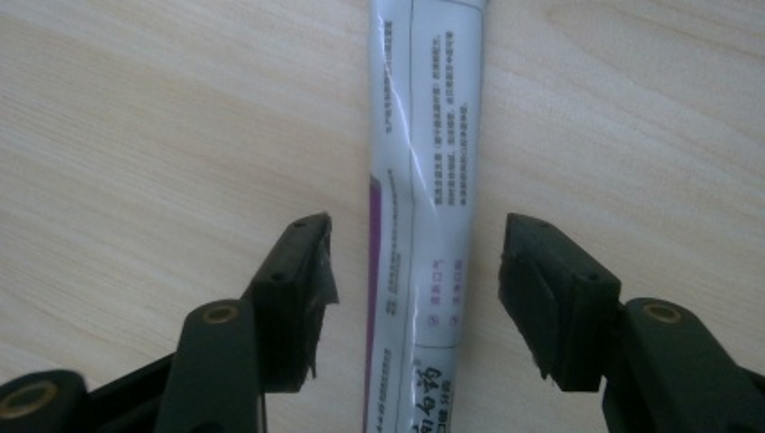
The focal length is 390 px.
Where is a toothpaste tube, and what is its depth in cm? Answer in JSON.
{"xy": [424, 181], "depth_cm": 11.5}
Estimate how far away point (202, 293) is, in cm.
16.0
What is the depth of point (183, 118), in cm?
15.4
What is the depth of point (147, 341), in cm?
16.7
